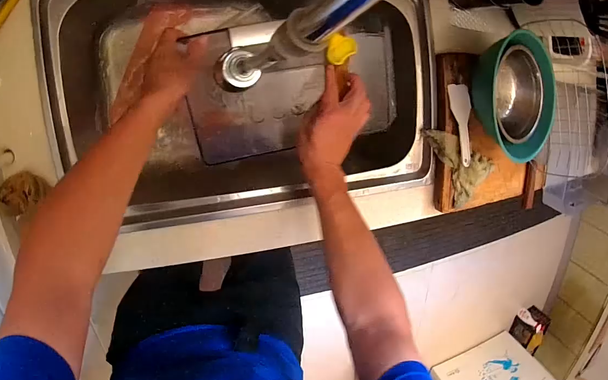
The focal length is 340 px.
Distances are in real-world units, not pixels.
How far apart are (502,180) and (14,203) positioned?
94.8cm

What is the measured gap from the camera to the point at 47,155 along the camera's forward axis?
402 millimetres

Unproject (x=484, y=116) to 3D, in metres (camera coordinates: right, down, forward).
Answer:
(0.364, -0.144, 0.585)

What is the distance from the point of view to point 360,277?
407mm

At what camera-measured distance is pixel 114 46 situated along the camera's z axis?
0.552m

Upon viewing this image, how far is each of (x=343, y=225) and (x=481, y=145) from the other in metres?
0.375

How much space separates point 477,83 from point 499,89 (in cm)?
10.2

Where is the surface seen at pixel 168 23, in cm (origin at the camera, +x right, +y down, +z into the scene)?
(-26.1, -34.7, 58.0)

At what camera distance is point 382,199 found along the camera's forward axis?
0.619m

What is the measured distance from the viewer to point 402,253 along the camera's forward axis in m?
1.596

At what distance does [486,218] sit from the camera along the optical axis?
5.364ft

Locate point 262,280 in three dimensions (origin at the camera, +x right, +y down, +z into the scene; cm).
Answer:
(-9.1, 20.6, 73.6)

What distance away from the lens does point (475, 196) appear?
25.22 inches

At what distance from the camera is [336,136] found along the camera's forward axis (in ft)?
1.529

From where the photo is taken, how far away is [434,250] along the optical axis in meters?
1.651
